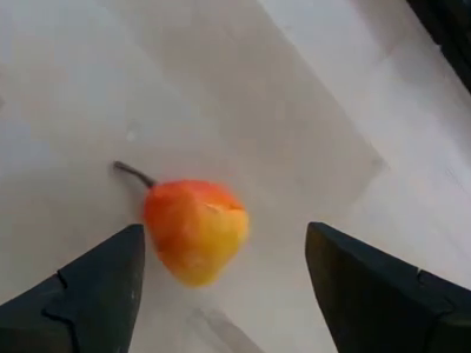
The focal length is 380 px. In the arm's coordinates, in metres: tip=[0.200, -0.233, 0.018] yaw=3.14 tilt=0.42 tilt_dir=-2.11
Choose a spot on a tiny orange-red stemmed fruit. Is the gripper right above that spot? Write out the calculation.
Tiny orange-red stemmed fruit: pixel (194, 232)
Going straight down, the gripper lands at: (229, 241)
Gap right in the image ≈ -0.011 m
Gap up in the image ≈ 0.004 m
Image right, in the arm's axes = (cos(yaw), sin(yaw)) = (cos(3.14), sin(3.14)) = (-1.000, 0.002)
Image up, in the arm's axes = (-sin(yaw), cos(yaw)) = (-0.002, -1.000)
Move = gap right · image right + gap up · image up = -0.011 · (-1.000, 0.002) + 0.004 · (-0.002, -1.000) = (0.011, -0.004) m
Target = tip + move = (0.200, -0.233) + (0.011, -0.004) = (0.211, -0.237) m
Distance to move = √(0.011² + (-0.004)²) = 0.012 m
Lined up (within 0.02 m)? 0.012 < 0.02, so yes
